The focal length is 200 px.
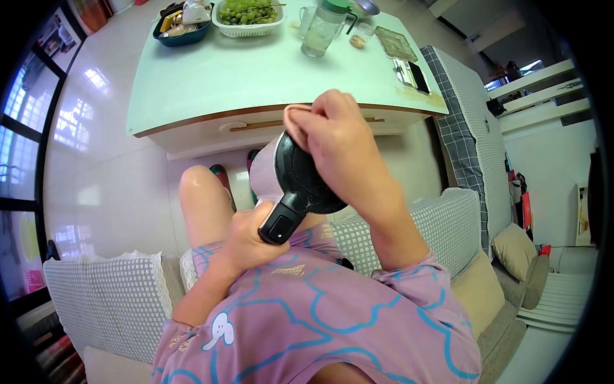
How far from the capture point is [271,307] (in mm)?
219

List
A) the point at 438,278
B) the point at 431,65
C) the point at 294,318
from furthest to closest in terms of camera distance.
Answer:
1. the point at 431,65
2. the point at 438,278
3. the point at 294,318

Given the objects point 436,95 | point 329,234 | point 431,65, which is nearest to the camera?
point 329,234

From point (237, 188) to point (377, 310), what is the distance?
800mm

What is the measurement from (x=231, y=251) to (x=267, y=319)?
106 millimetres

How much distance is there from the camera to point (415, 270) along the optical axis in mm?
254

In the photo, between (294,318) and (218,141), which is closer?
(294,318)

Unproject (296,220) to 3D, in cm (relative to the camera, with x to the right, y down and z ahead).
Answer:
(-1.2, 3.4, 24.2)

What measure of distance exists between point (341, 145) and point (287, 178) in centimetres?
8.3

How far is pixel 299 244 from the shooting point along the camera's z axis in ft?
1.567

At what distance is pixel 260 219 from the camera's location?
0.806 feet

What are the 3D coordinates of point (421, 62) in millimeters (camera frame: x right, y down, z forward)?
(571, -639, 709)

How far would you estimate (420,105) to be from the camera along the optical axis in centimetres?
66.3

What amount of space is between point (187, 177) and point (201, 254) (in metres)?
0.187

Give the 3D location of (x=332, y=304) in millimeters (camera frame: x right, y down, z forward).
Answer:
(33, 141, 223)

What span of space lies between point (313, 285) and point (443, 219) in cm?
72.7

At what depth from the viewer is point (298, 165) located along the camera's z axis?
0.241 meters

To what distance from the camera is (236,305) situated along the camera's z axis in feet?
0.720

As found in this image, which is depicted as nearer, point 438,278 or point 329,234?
point 438,278

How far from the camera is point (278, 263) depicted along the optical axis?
1.149 feet

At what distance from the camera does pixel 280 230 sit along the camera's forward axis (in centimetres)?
23.1

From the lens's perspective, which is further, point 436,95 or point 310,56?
point 436,95

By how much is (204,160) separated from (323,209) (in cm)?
76.0
